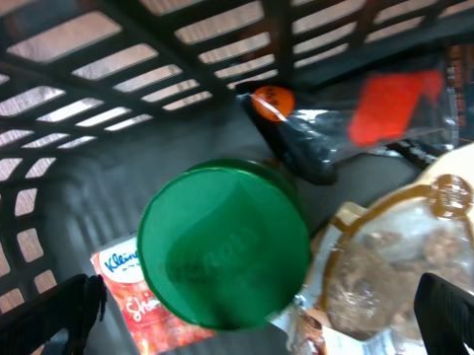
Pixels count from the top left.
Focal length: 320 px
Prompt: Suppose the green-lidded jar and the packet seen at x=384, y=105 swapped spots. In the image, which side of the green-lidded jar would the packet seen at x=384, y=105 then be on: right or left?
Response: left

Prompt: If you edit the photo so the packet seen at x=384, y=105 and the green-lidded jar trade places, would the green-lidded jar then be on the right or left of the packet seen at x=384, y=105?
Response: right

